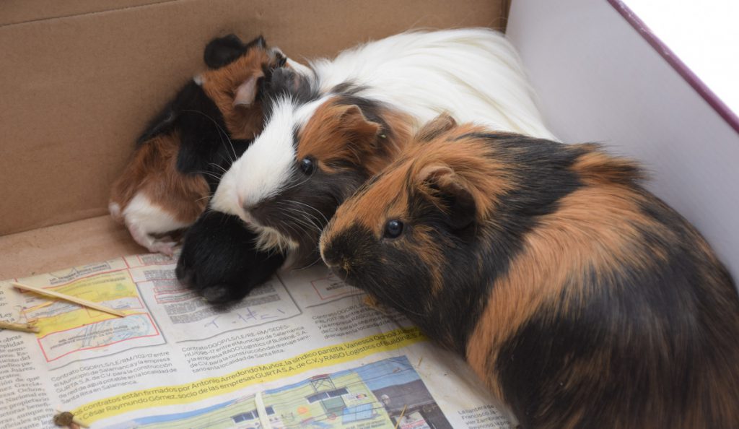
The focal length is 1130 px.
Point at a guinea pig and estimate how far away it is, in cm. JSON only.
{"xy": [365, 126], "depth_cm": 56.2}
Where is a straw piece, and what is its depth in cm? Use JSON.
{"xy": [71, 299], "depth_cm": 60.9}
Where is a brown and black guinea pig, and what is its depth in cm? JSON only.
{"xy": [193, 143], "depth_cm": 63.0}
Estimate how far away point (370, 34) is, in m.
0.685
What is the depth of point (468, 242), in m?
0.517
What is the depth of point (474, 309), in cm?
52.3
